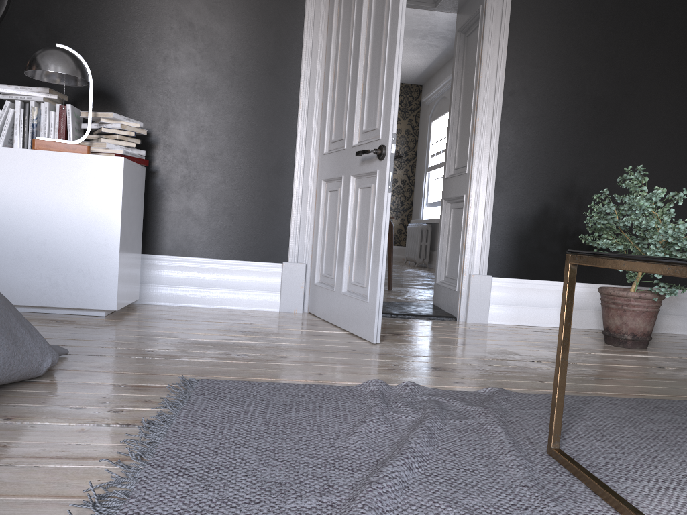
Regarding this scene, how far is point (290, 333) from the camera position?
3.22 metres

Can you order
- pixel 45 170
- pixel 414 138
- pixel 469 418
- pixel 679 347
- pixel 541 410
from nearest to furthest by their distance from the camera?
pixel 469 418
pixel 541 410
pixel 45 170
pixel 679 347
pixel 414 138

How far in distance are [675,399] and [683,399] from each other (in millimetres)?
63

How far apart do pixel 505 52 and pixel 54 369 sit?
3.42m

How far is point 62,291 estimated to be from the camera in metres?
3.23

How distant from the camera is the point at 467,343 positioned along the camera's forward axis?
330 cm

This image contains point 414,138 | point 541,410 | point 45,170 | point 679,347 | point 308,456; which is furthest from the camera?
point 414,138

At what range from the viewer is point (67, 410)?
5.61ft

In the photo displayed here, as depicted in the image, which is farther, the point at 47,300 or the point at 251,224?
the point at 251,224

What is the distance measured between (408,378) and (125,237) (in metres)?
1.89

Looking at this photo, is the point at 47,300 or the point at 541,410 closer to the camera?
the point at 541,410

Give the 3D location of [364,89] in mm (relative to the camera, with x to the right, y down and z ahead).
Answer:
(119, -1018, 3363)

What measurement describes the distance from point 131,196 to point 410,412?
2300mm

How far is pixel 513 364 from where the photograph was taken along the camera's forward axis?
2829 millimetres

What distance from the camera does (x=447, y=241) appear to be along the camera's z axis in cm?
472

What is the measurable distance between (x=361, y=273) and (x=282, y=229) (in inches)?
36.4

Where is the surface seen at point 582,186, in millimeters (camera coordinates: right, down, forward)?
(1694, -592, 4225)

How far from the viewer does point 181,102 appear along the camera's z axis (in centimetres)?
386

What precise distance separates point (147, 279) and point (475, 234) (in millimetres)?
2236

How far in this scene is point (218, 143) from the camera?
3.91 meters

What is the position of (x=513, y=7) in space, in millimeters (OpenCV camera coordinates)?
(1165, -1797, 4073)

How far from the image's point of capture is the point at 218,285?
3.95 metres
